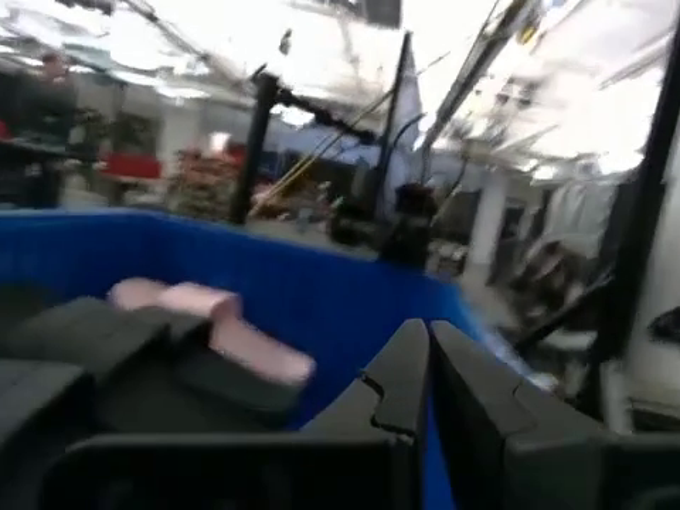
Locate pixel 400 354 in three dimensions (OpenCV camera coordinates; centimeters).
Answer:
(1.1, 1.8, 8.4)

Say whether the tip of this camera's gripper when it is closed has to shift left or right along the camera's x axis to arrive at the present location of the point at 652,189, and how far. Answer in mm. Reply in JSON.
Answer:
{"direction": "right", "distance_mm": 447}

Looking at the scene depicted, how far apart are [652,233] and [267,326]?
58.1cm

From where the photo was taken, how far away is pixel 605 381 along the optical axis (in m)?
0.659

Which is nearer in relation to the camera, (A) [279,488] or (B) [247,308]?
(A) [279,488]

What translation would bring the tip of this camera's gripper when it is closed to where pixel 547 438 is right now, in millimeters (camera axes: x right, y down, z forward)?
(4, 2, -54)

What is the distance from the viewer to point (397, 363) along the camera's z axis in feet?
0.260

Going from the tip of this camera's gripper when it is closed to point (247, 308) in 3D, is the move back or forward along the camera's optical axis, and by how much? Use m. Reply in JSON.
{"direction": "forward", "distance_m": 0.528}

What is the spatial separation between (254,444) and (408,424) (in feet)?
0.097

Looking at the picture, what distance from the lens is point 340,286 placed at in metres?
0.595

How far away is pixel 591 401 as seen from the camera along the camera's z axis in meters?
0.665

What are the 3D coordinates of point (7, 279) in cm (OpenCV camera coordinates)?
(-29.9, 2.3, 44.5)

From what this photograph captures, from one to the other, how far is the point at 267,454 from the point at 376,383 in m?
0.039

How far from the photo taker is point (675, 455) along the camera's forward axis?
0.032m

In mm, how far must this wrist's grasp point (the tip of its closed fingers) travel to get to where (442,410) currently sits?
23

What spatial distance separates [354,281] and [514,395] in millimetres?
526

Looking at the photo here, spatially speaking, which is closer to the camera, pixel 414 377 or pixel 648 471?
pixel 648 471

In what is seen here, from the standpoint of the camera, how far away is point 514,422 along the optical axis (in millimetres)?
58

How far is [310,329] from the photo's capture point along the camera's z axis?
609mm

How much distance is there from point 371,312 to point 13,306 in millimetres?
363

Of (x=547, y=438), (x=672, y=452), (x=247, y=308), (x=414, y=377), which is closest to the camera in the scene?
(x=672, y=452)

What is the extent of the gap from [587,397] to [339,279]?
1.422 ft

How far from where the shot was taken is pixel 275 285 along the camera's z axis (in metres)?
0.622

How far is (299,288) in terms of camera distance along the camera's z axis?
2.009ft

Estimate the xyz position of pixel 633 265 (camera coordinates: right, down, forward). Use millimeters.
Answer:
(452, 16, 661)

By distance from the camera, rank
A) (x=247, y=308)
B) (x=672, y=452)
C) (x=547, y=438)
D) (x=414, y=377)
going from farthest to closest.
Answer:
(x=247, y=308)
(x=414, y=377)
(x=547, y=438)
(x=672, y=452)
